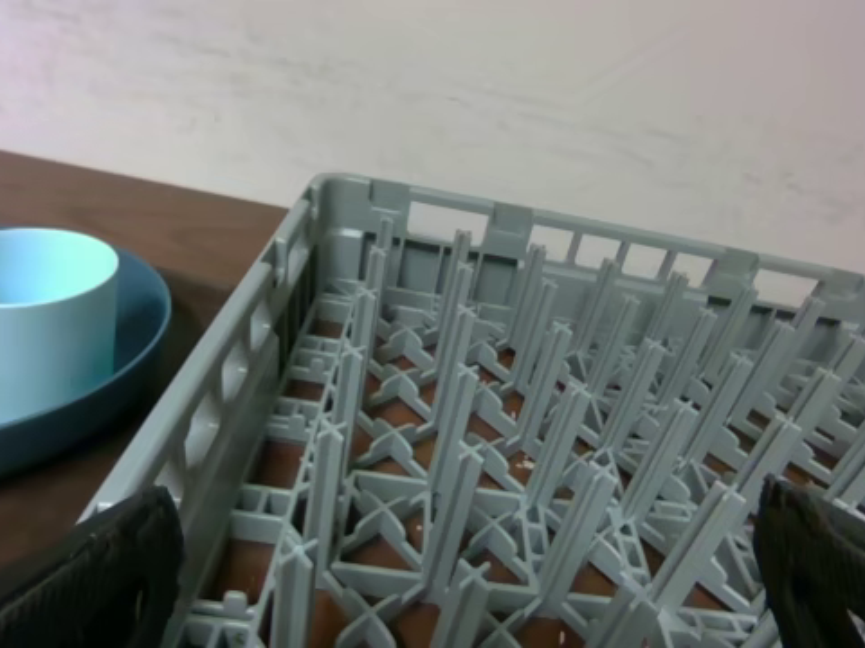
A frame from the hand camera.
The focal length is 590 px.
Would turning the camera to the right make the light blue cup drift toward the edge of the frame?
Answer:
yes
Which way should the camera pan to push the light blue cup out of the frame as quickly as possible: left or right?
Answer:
right
